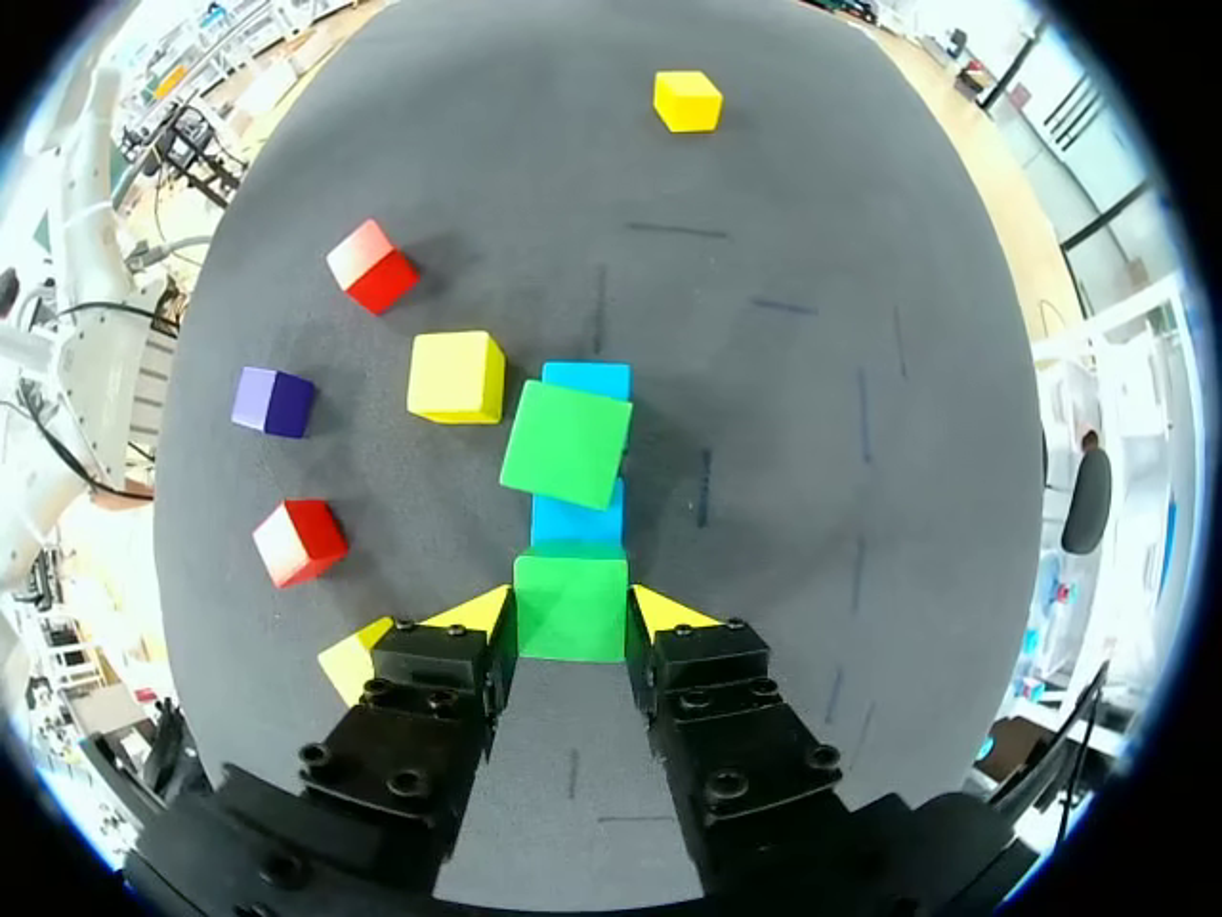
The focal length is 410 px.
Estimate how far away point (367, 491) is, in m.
0.166
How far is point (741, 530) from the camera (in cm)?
15.7
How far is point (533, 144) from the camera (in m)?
0.183
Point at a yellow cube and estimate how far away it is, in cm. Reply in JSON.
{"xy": [455, 377], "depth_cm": 13.8}
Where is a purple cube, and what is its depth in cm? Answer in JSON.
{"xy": [273, 400], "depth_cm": 14.4}
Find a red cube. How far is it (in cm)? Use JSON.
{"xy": [371, 268], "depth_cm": 14.7}
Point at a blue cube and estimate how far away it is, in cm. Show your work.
Location: (558, 520)
Endpoints: (533, 511), (623, 511)
Span in pixels = 623 − 533 = 90 px
True span ≈ 2.9 cm
Depth = focal length × true span ÷ span in pixels = 410 × 2.9 ÷ 90 = 13.2 cm
